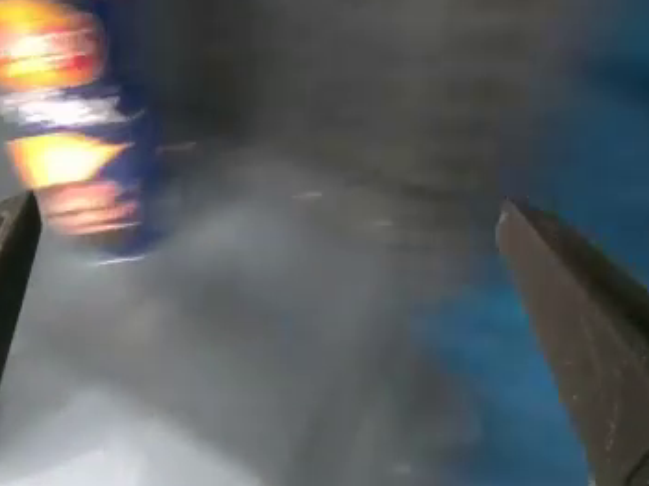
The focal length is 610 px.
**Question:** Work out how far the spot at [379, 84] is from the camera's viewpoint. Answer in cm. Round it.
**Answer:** 32

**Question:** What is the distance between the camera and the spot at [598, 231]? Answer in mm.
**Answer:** 190

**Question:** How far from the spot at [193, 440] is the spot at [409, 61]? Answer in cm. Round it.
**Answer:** 23

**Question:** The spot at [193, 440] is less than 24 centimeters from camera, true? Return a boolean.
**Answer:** False

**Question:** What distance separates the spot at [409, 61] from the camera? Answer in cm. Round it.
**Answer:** 31

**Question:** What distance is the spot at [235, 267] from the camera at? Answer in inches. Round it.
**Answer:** 15

